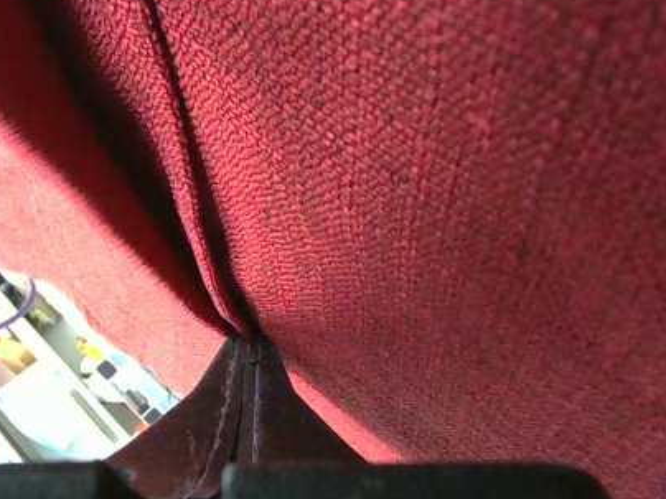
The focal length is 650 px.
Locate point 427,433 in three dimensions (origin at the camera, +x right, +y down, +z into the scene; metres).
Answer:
(0.017, 0.034, 0.118)

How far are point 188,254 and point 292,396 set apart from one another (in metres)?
0.040

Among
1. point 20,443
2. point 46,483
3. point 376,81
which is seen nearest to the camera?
point 46,483

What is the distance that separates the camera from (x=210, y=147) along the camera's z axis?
0.293 feet

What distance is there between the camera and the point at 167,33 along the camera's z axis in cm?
7.4

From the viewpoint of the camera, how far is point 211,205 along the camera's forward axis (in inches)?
4.09

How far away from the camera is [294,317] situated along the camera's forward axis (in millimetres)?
117

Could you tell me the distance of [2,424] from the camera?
223.8cm

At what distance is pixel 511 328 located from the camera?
75 millimetres

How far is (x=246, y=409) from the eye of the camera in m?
0.100

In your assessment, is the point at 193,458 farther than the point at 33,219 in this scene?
No

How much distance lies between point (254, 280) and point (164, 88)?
0.144 feet

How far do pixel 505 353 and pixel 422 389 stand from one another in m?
0.026

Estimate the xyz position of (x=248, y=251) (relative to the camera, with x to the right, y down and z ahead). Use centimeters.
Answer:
(-1.4, 0.0, 10.8)

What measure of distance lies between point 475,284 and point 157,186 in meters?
0.063

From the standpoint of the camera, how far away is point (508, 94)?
0.050m

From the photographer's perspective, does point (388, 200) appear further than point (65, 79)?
No

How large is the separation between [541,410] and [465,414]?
0.68 inches

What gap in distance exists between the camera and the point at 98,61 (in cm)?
9.2

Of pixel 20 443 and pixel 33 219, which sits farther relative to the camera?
pixel 20 443

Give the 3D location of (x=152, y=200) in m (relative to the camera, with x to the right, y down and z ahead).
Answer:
(-0.034, -0.009, 0.120)

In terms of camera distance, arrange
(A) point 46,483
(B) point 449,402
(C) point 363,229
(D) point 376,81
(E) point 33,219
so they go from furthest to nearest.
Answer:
(E) point 33,219
(B) point 449,402
(C) point 363,229
(D) point 376,81
(A) point 46,483

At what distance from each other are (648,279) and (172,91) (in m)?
0.059
